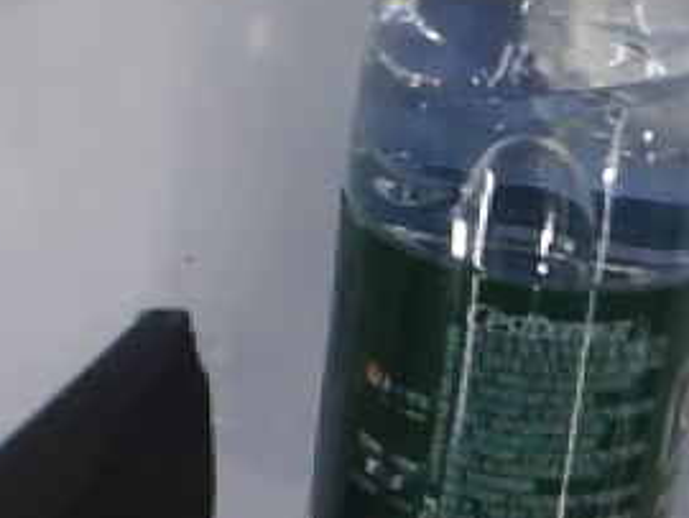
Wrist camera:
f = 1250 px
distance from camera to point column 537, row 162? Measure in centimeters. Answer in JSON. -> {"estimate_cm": 17.0}
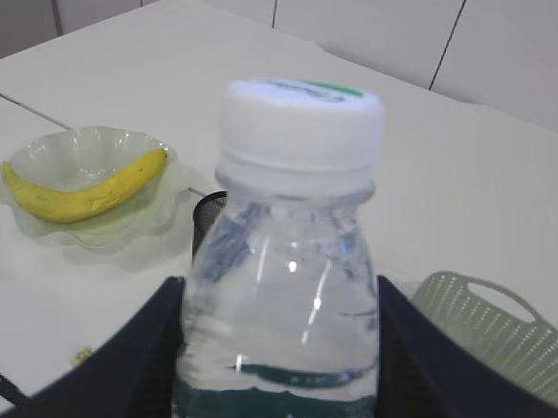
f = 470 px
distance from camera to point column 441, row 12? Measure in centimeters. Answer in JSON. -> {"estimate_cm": 94.9}
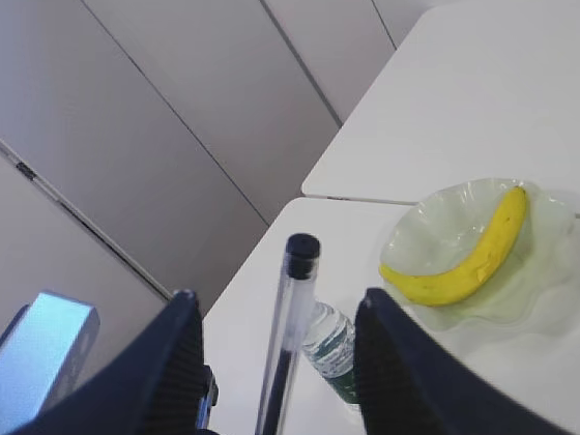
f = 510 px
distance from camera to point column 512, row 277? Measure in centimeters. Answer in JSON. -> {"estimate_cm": 60.5}
